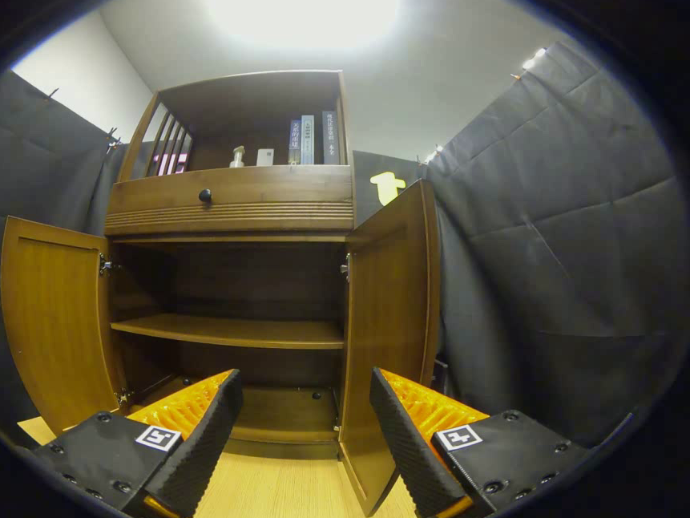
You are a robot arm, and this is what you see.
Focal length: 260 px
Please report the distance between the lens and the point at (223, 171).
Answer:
46.1 centimeters
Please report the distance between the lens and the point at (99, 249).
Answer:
36.7 centimeters
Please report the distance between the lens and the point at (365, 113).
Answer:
131.4 centimeters
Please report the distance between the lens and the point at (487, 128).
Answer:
81.9 centimeters
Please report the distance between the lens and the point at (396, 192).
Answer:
136.3 centimeters
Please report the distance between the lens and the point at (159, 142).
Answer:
59.7 centimeters
